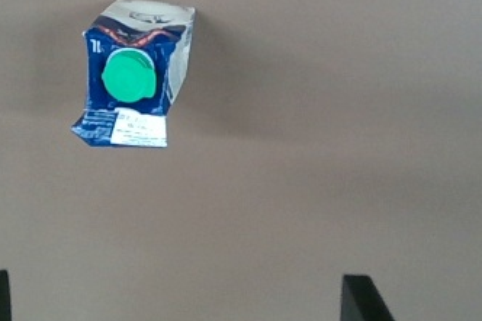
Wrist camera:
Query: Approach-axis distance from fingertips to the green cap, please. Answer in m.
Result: 0.196 m in the pointing direction.
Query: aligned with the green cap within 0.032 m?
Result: no
